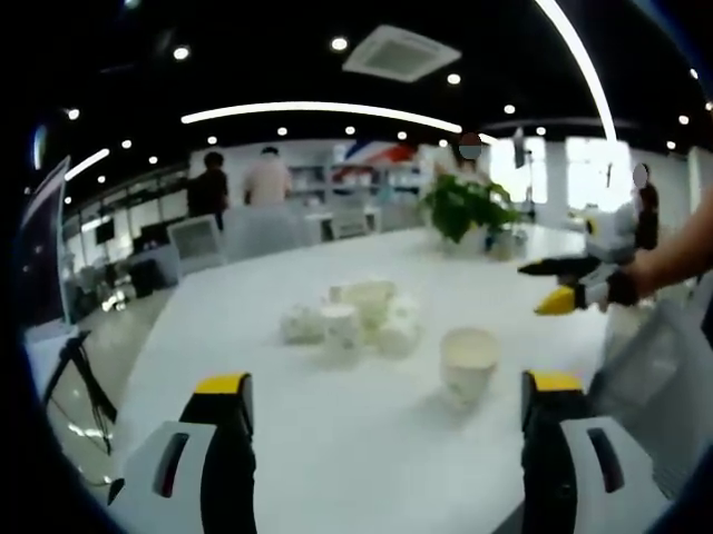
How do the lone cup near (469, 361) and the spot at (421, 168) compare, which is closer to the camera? The lone cup near (469, 361).
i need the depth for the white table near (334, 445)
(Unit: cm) ~19.8 centimeters.
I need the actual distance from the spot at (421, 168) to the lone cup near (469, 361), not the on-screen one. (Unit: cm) ~671.0 centimeters.
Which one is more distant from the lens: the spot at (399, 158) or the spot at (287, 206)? The spot at (399, 158).
